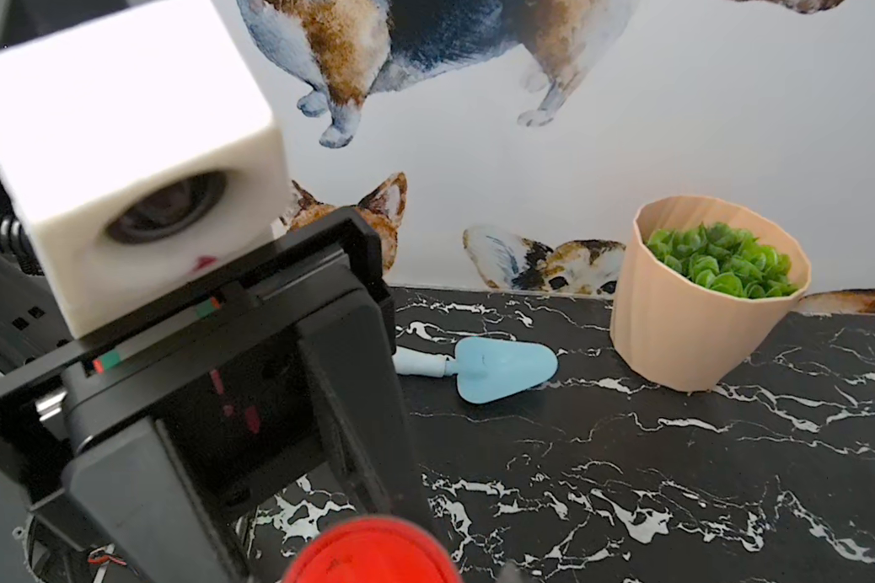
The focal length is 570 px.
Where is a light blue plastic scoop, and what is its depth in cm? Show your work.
Pixel: (500, 368)
Edges: (475, 337), (475, 403)
Size in pixels = 403 - 337 = 66 px
Actual size ~ 6.0 cm
Distance = focal length * actual size / size in pixels = 570 * 6.0 / 66 = 51.8 cm
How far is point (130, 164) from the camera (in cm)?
6.2
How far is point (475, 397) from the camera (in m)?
0.49
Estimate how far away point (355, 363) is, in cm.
12.8
